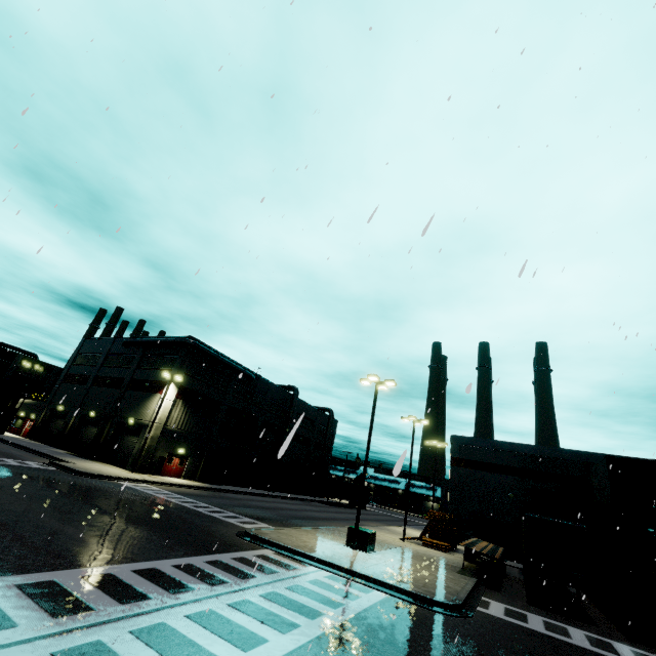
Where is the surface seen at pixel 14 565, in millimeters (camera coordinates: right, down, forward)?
(-7690, 5827, 8055)

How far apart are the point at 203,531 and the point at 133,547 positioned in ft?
17.1

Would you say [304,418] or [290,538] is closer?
[290,538]

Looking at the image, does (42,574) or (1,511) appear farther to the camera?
(1,511)

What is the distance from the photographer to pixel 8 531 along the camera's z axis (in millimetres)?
10180

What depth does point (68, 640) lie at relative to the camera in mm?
5742

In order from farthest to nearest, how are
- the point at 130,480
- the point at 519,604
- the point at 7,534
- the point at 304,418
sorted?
the point at 304,418
the point at 130,480
the point at 519,604
the point at 7,534

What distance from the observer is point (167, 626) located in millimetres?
6875

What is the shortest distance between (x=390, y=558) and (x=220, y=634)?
1427 centimetres

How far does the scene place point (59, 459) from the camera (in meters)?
29.6

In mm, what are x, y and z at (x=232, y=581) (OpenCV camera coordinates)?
(-2990, 7916, 10234)

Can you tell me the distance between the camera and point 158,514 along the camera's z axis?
1748 cm

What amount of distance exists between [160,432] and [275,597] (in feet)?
97.0

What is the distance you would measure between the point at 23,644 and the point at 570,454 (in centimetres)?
4099

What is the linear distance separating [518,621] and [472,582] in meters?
4.10

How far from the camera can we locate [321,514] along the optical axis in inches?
1427

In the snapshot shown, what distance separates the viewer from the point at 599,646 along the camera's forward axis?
12102 mm

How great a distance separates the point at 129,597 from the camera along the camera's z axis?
7.78 m

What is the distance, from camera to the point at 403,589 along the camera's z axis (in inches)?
500

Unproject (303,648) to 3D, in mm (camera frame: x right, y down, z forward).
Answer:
(-533, 7084, 7254)

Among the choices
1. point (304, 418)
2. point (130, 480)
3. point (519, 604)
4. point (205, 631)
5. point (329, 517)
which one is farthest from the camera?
point (304, 418)

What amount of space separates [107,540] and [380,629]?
948 centimetres

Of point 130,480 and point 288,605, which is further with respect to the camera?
point 130,480
